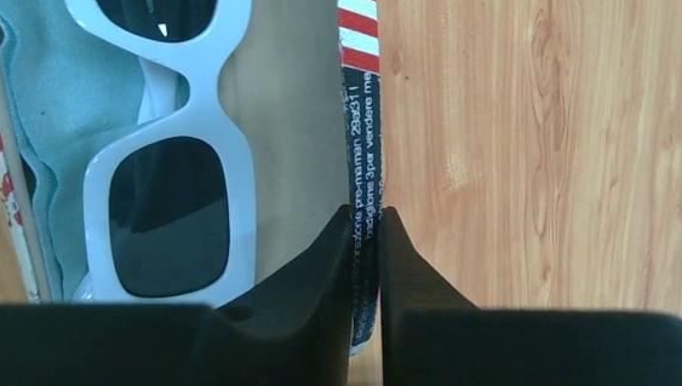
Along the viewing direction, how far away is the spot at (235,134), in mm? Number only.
146
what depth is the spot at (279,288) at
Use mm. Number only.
89
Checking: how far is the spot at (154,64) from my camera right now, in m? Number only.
0.136
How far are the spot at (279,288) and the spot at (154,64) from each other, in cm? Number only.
7.7
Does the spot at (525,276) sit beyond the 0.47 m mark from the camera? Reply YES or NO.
NO.
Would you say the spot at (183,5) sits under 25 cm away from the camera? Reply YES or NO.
YES.
